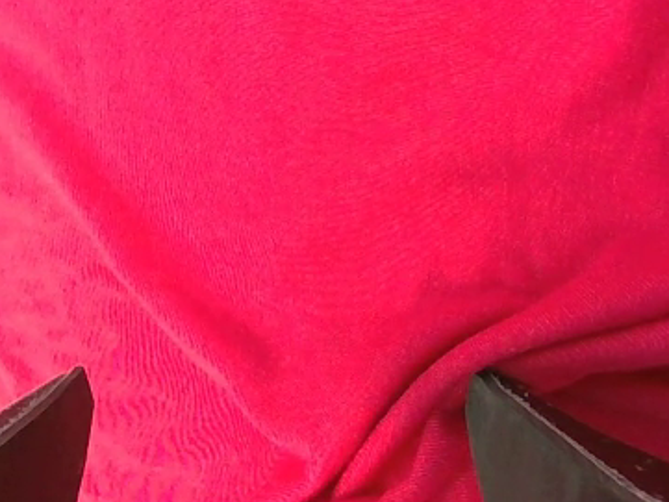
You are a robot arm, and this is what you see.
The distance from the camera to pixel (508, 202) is 14.6cm.
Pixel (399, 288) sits 16.3cm from the camera.
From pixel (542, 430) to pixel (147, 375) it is 14.1cm.
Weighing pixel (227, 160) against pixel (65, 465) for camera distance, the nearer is pixel (65, 465).
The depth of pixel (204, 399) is 20.3cm.
